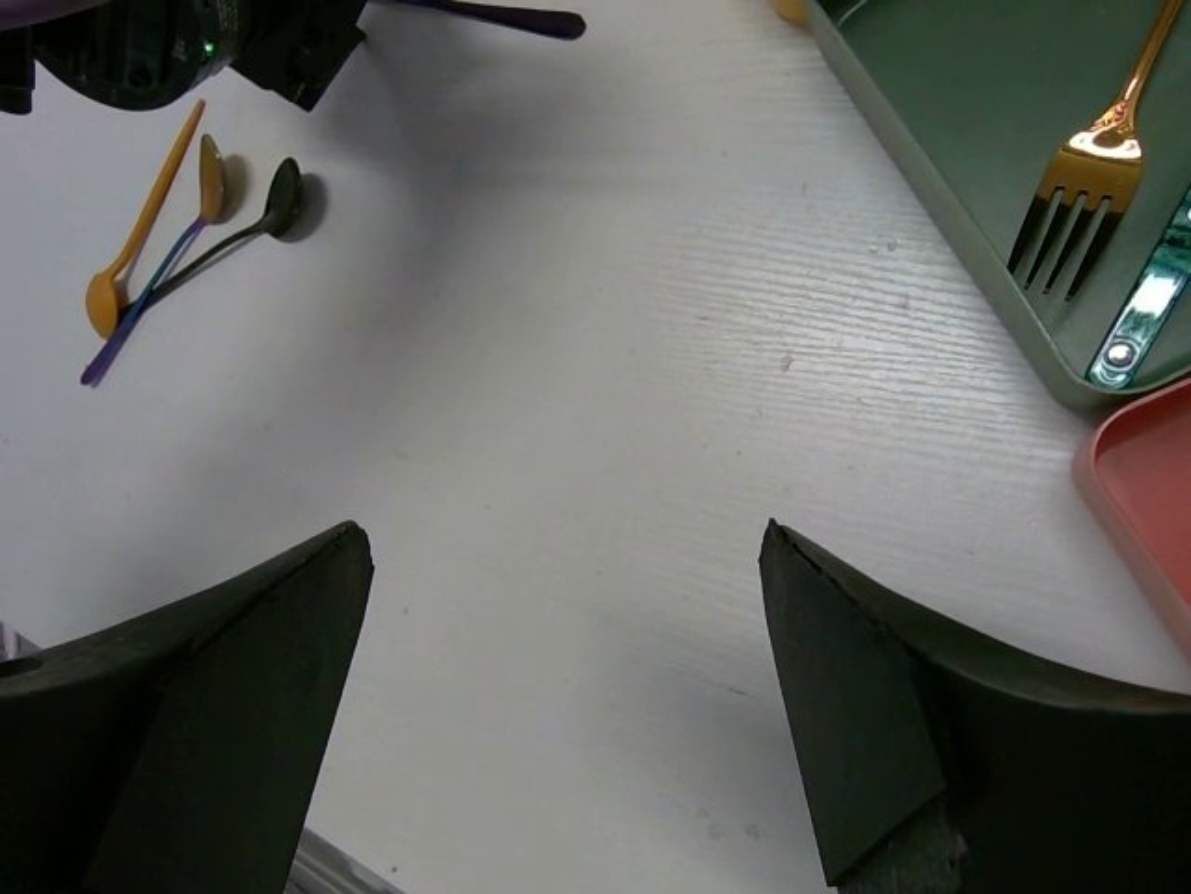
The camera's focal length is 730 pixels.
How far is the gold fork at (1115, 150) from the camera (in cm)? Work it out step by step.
Actual span ≈ 2.2 cm
Edge pixels: (1080, 131), (1143, 166)
Span in pixels = √((1143 − 1080)² + (166 − 131)²) = 72 px
Depth = focal length × actual span / span in pixels = 730 × 2.2 / 72 = 22.3 cm
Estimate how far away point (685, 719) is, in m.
0.294
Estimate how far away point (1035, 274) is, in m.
0.243
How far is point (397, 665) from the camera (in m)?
0.366
